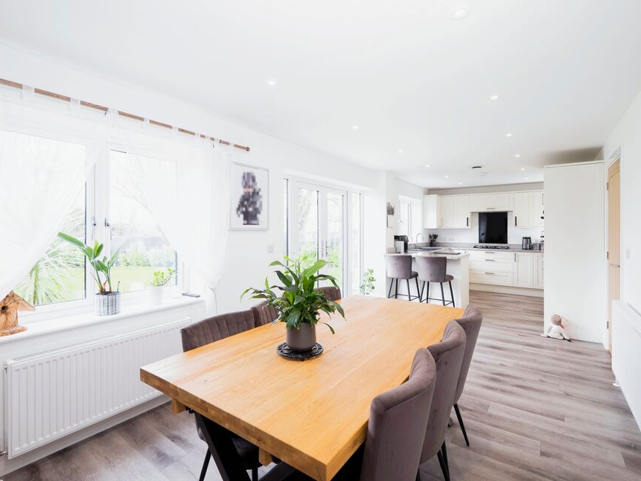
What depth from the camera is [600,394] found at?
277cm

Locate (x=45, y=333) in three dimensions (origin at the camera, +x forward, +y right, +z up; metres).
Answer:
(1.98, -1.67, -0.57)

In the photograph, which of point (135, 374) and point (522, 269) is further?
point (522, 269)

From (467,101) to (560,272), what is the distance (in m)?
2.86

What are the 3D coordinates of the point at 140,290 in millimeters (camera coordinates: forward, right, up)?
(2701, -1490, -410)

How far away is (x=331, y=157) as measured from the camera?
184 inches

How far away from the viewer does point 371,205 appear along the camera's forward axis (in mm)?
5979

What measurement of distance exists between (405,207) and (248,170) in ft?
17.2

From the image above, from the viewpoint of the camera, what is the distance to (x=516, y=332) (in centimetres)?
443

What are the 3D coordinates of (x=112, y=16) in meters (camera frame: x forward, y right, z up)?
(1.64, -1.04, 1.12)

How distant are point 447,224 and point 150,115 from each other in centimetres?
723

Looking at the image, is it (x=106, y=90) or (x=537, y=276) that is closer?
(x=106, y=90)

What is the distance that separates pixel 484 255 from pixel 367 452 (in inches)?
288

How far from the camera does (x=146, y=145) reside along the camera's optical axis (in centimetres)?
256

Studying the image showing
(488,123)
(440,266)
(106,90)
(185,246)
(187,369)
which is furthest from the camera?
(440,266)

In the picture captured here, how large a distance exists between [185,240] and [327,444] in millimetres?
2219

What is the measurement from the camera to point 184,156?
2796mm

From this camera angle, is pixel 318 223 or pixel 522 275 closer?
pixel 318 223

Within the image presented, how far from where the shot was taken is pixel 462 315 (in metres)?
2.34

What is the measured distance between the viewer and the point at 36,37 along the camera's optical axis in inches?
71.9

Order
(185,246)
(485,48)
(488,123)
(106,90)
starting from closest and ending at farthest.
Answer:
(485,48)
(106,90)
(185,246)
(488,123)

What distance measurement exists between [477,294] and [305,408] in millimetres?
6914

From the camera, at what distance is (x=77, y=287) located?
2.32m
